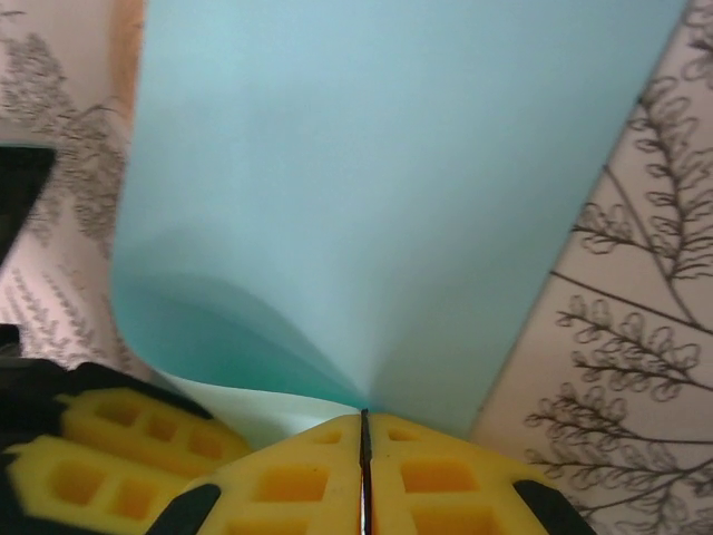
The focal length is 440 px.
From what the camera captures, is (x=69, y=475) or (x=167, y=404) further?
(x=167, y=404)

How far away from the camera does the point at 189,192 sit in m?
0.107

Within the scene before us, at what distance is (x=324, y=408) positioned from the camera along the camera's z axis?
10.3 centimetres

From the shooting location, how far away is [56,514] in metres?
0.078

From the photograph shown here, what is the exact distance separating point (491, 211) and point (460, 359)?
2.8cm

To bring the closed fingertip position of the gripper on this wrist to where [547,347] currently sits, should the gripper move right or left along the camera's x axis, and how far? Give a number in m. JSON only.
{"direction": "right", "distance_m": 0.030}

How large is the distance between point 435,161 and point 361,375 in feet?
0.157

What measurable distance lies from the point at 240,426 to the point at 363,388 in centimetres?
4.6

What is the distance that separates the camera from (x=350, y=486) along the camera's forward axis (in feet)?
0.203

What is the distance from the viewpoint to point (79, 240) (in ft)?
0.481

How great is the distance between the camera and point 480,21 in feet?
0.206

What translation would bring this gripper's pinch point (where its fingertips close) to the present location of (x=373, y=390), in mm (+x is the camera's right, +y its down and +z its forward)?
(2, -9, 0)

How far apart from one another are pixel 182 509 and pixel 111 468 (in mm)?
48

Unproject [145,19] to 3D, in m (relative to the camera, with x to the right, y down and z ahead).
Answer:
(-0.050, -0.057, 0.099)

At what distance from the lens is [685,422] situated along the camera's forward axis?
0.207 ft

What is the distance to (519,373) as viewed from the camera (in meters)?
0.075

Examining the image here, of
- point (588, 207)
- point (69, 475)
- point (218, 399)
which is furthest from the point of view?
point (218, 399)

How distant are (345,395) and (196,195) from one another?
0.196 feet

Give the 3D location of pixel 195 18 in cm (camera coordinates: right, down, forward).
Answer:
(-3.5, -5.3, 9.1)

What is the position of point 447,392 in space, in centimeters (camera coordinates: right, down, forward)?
(1.7, 2.4, 8.4)

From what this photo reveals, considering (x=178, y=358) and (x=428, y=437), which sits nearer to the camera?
(x=428, y=437)

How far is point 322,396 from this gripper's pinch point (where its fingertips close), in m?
0.015

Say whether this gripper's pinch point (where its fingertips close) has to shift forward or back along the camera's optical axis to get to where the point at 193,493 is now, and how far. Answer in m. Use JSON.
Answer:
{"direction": "back", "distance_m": 0.033}

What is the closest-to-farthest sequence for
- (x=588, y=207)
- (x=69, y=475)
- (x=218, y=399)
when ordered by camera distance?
(x=588, y=207)
(x=69, y=475)
(x=218, y=399)

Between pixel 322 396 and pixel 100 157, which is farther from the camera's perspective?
pixel 100 157

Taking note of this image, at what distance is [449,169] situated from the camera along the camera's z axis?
0.234 feet
